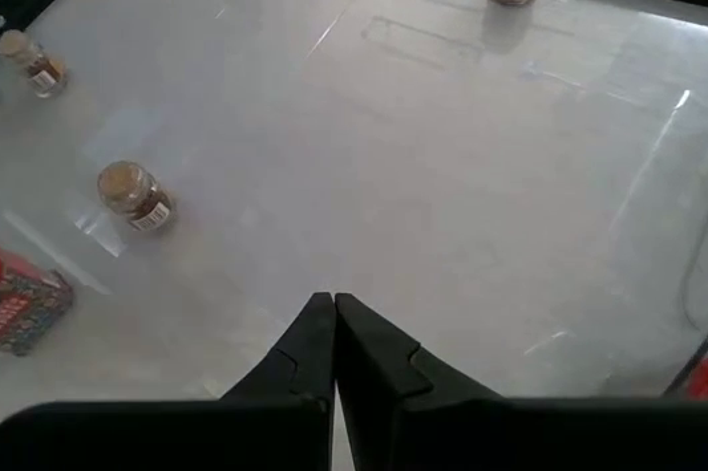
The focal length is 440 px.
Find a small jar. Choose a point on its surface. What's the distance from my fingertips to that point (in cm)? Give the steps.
Where the fingertips would meet: pixel (336, 311), depth ≈ 10.9 cm
Small jar: pixel (133, 194), depth ≈ 31.6 cm
Forward = object depth − fingertip depth = 31.6 − 10.9 = 20.7 cm
Right of the fingertips ≈ -12.8 cm
Down from the fingertips ≈ -5.0 cm
Straight-line distance = √(forward² + right² + down²) = √(20.7² + (-12.8)² + (-5.0)²) = 24.8 cm
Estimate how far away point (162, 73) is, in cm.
44.0
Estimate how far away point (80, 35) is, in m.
0.50
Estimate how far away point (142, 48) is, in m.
0.46
